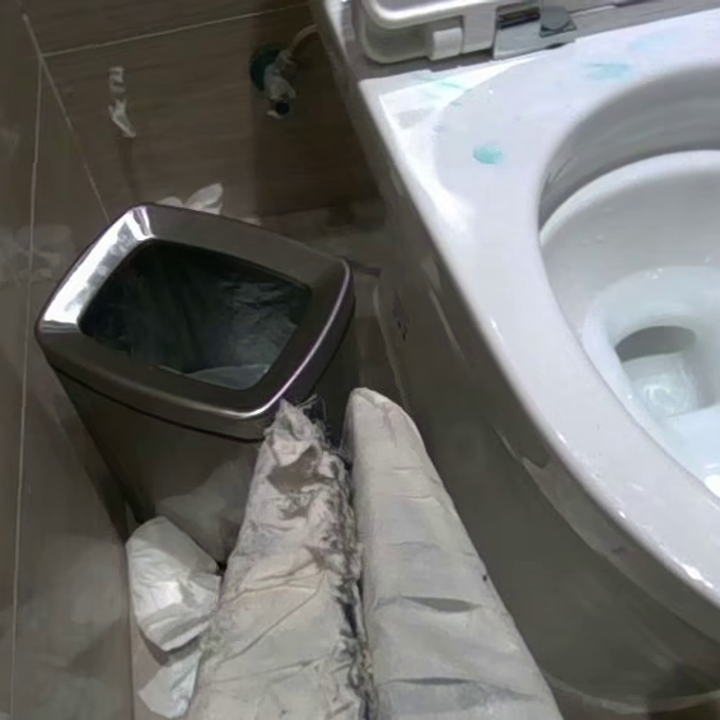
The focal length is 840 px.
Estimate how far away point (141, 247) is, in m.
0.721
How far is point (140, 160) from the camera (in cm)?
106.1
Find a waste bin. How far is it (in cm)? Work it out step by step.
Pixel: (191, 328)
Edge pixels: (106, 459), (299, 243)
Size in the image = √((299 − 106)² + (459 − 243)²) = 290 px
Actual size ≈ 25.9 cm
Depth = focal length × actual size / size in the image = 840 × 25.9 / 290 = 75.0 cm
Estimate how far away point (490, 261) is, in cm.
48.7
